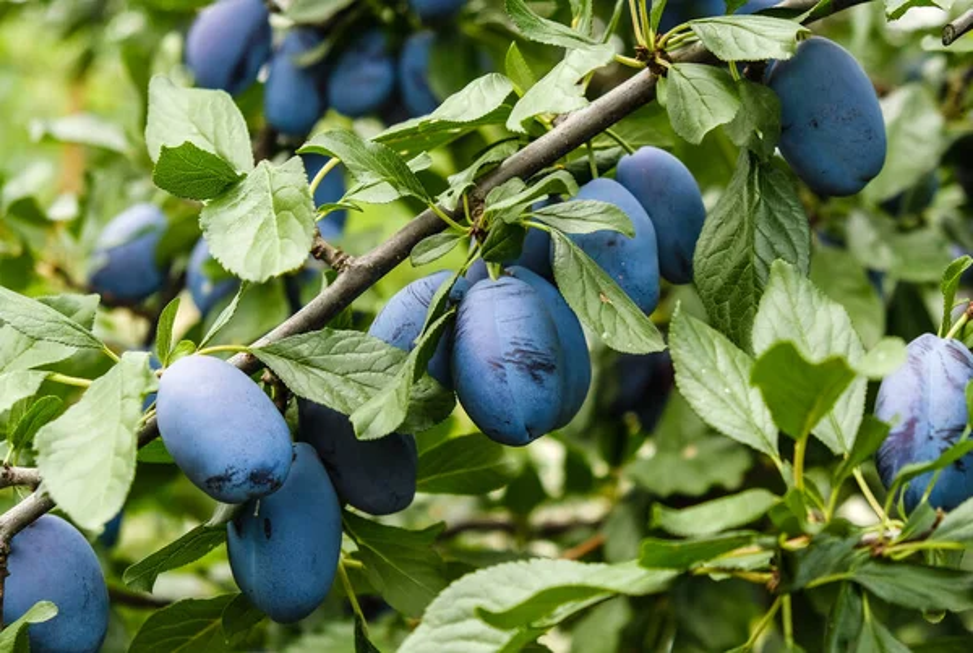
### The blue plum at (289, 542) less wide than 2.1 in? Answer yes or no.
yes

### Test: the green leaf at (748, 245) width greater than 0.72 in? Answer yes or no.
yes

### How far back from the lens is the green leaf at (748, 245) in inches?
19 in

